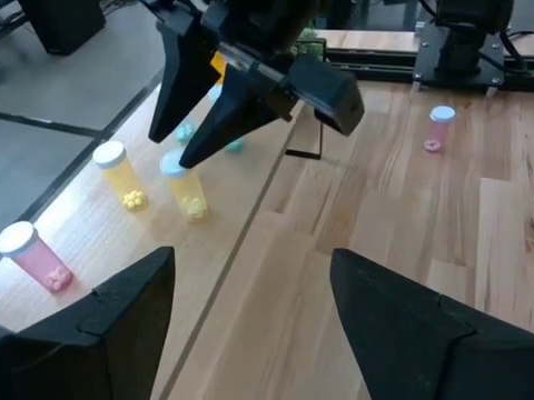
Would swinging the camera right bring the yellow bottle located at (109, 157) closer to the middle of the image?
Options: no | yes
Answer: no
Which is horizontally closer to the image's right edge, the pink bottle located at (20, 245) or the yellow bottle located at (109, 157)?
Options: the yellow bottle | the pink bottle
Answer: the yellow bottle
